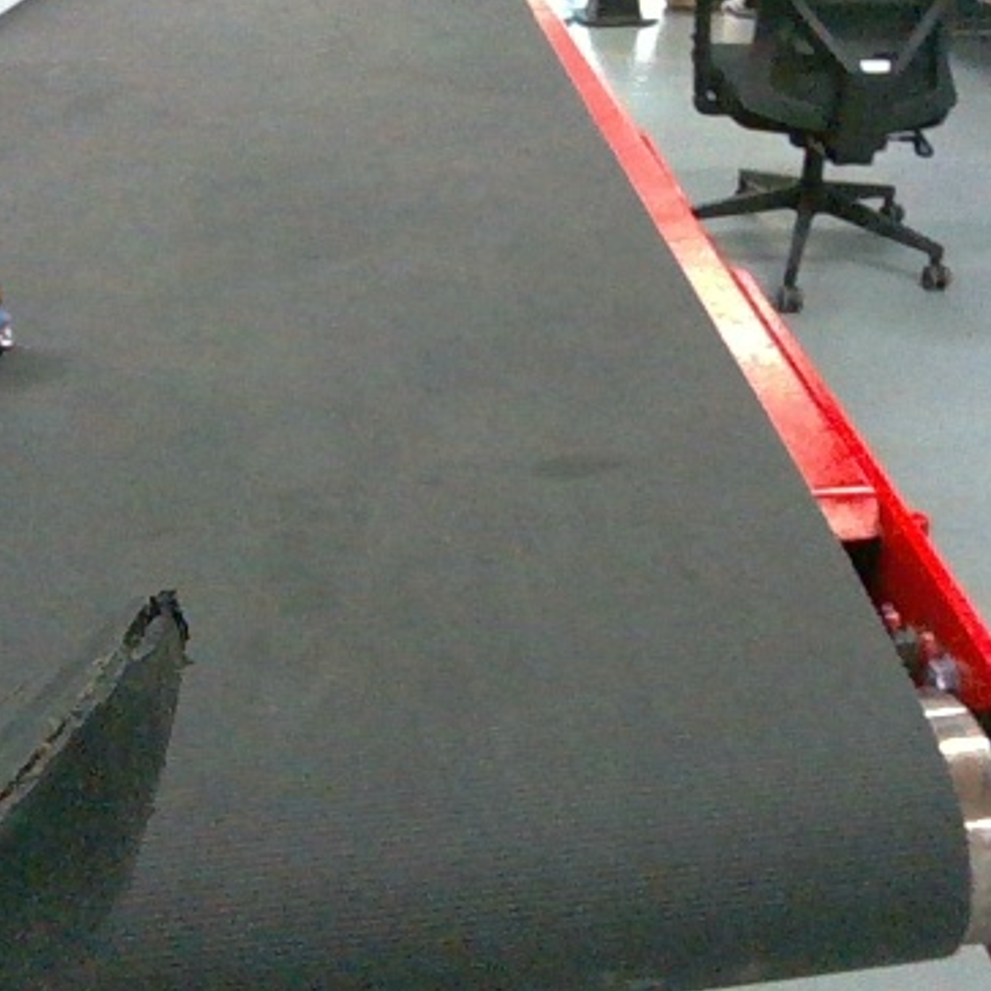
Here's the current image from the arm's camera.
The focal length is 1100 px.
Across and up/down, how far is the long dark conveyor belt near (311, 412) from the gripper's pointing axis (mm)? 116mm to the left, 212mm down
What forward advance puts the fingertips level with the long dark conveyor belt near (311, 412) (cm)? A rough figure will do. ~38cm
